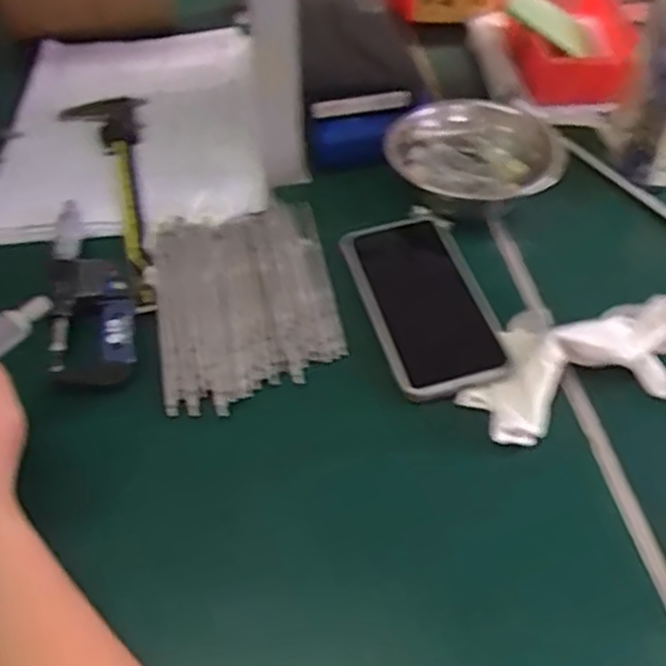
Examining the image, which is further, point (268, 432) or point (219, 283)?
point (219, 283)

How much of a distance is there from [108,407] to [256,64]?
0.360 meters

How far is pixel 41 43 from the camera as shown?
2.246ft

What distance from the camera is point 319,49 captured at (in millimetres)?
645

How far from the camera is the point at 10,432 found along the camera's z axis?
1.192 feet

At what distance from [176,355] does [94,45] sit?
37.3 centimetres

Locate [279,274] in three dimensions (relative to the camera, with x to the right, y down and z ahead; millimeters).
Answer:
(-37, -40, 525)

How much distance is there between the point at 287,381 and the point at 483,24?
1.513 feet

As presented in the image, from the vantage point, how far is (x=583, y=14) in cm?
73.9

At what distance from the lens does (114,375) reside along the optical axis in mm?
462

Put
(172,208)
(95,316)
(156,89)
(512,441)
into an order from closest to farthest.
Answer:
1. (512,441)
2. (95,316)
3. (172,208)
4. (156,89)

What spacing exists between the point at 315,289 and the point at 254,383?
88mm

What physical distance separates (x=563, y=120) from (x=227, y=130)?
0.303m

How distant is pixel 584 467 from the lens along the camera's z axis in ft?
1.455

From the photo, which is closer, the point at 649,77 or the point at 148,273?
the point at 148,273

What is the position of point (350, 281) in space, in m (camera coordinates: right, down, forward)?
(0.012, -0.036, 0.530)

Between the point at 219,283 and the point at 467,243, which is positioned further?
the point at 467,243

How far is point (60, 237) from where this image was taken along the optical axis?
544mm

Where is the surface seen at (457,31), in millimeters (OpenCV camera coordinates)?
(127, -309, 775)

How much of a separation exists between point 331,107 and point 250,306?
0.626 feet

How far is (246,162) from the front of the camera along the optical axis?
593 millimetres

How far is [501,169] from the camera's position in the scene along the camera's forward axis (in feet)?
1.922

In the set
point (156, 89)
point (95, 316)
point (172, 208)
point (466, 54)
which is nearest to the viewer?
point (95, 316)
